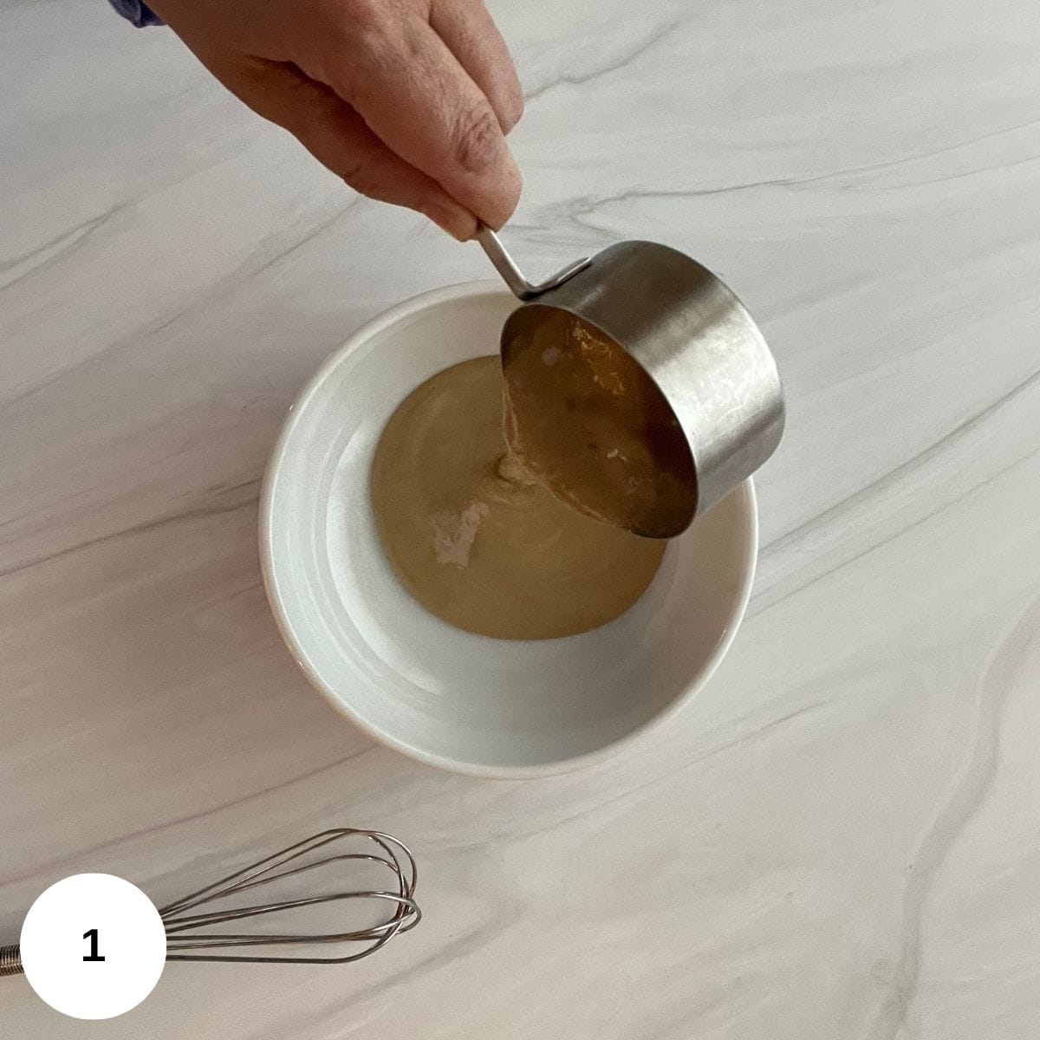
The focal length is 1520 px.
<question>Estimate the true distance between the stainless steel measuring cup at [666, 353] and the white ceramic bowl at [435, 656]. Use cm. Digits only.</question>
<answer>13.2</answer>
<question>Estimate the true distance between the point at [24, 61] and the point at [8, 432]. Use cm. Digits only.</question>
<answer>11.3</answer>
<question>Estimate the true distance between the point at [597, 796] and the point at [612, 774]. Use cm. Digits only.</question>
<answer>0.8</answer>
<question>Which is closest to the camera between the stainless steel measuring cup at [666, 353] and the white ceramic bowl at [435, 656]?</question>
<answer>stainless steel measuring cup</answer>
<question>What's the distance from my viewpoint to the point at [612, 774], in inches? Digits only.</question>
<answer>18.2</answer>
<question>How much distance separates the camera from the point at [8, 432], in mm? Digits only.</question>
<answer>452</answer>
